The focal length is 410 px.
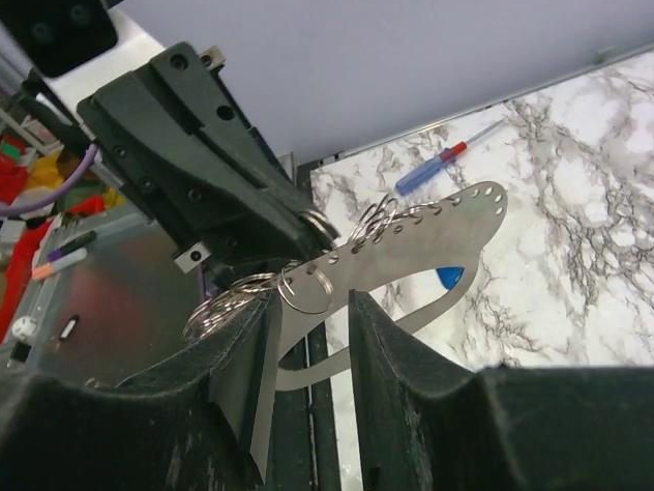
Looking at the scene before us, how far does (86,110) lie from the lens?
183mm

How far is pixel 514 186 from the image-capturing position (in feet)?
1.770

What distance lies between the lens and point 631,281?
1.370 feet

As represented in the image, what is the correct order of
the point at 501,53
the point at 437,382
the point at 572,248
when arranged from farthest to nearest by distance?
the point at 501,53
the point at 572,248
the point at 437,382

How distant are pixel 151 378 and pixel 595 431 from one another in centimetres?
6.6

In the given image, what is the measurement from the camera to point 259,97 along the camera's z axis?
2.177ft

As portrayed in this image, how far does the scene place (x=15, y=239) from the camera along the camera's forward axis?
192.0 cm

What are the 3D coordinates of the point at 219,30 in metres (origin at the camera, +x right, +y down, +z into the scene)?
(-0.153, -0.306, 0.576)

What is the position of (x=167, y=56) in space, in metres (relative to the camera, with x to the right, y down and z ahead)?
(-0.074, -0.088, 0.187)

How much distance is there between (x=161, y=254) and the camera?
0.725 m

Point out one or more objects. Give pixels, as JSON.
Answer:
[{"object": "blue key", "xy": [448, 277]}]

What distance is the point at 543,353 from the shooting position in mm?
408

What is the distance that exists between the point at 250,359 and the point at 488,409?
8.4 cm

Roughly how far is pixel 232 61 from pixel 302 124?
6.13 inches

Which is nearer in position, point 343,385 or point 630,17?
point 343,385

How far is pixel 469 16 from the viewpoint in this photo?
592 mm

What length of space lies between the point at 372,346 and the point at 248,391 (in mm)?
36

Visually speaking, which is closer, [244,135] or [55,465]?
[55,465]
